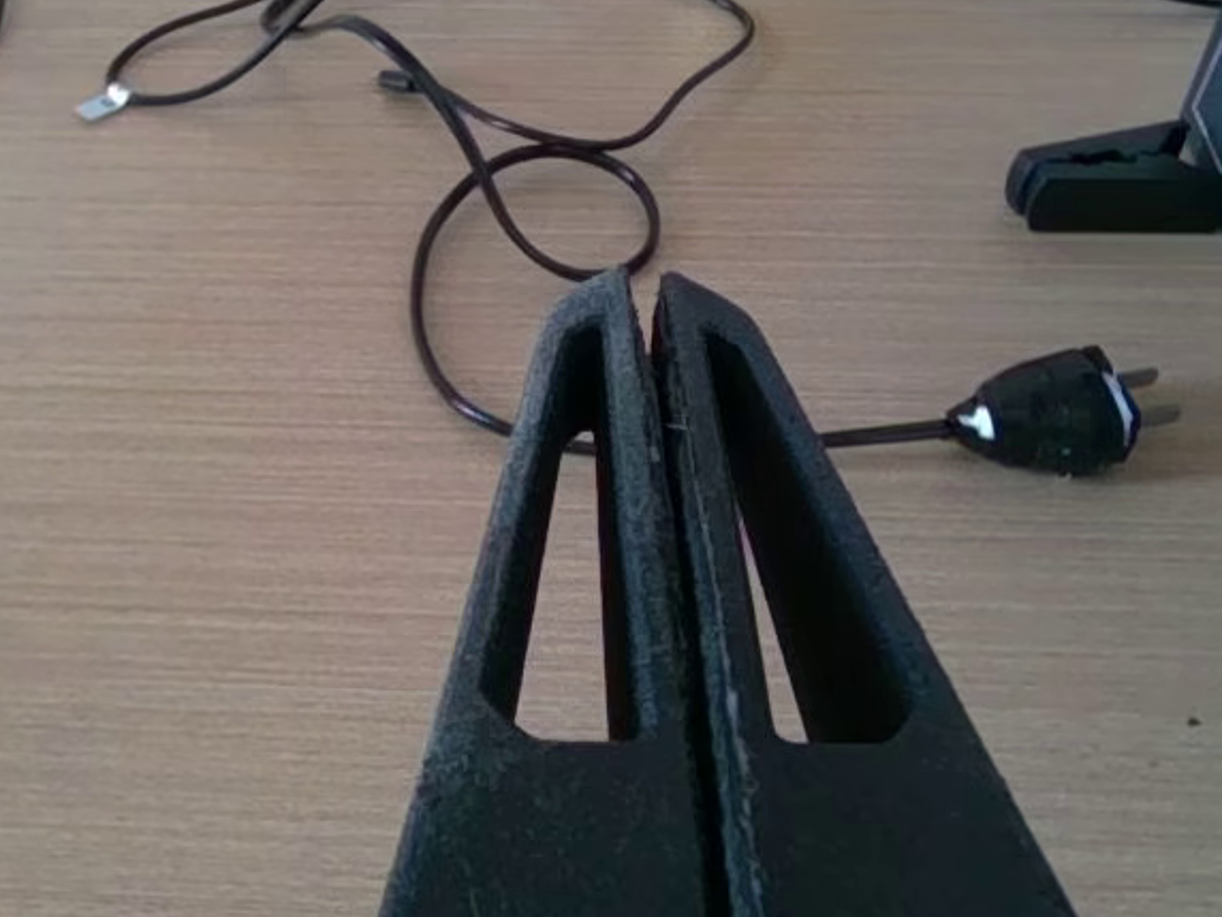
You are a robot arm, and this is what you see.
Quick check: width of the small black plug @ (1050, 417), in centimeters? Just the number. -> 3
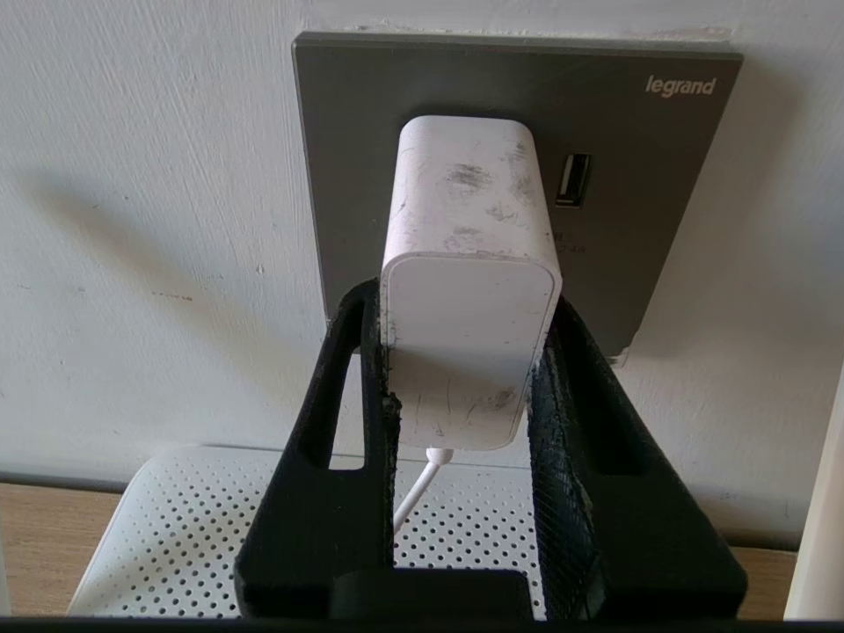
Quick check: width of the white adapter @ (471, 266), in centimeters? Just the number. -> 3
